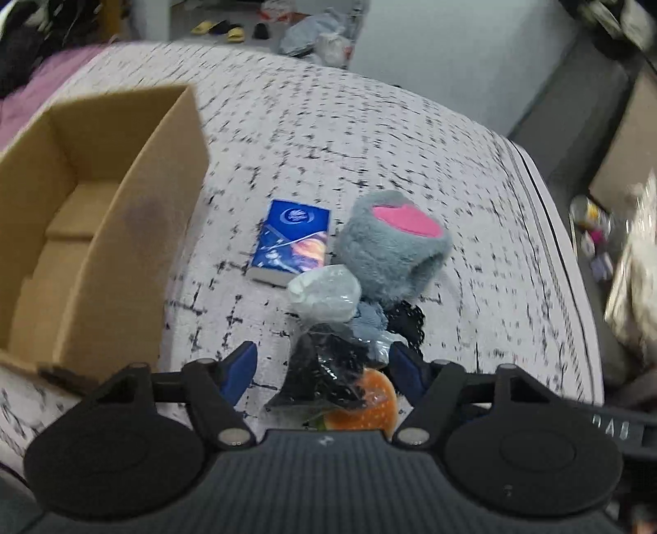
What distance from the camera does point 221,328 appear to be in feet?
0.641

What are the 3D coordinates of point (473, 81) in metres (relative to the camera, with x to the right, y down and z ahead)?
(0.722, -0.933, 1.134)

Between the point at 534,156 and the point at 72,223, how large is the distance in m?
1.574

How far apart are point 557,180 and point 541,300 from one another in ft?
1.390

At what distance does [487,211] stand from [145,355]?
39.7 cm

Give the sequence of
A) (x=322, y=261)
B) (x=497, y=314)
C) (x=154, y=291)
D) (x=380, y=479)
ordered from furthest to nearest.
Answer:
(x=497, y=314)
(x=322, y=261)
(x=154, y=291)
(x=380, y=479)

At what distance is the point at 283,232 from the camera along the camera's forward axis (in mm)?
230

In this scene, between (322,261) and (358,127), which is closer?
(322,261)

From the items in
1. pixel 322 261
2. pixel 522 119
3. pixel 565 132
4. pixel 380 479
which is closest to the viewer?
pixel 380 479

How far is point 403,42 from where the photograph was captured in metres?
1.065

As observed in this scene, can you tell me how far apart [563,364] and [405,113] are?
16.45 inches

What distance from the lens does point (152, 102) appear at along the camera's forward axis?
0.173m

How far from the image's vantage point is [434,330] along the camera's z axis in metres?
0.248

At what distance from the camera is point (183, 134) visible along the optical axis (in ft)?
0.555

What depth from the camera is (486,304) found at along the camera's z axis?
0.913 ft

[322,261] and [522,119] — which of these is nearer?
[322,261]

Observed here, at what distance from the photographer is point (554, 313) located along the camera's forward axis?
0.292 metres

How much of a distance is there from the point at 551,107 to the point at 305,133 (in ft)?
4.518

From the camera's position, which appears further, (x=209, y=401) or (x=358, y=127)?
(x=358, y=127)

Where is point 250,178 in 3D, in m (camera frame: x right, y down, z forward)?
(-0.071, -0.093, 0.282)

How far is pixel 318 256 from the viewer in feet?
0.737

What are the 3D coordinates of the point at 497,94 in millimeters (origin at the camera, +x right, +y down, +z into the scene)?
(864, -897, 1147)

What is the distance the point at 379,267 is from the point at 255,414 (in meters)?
0.126
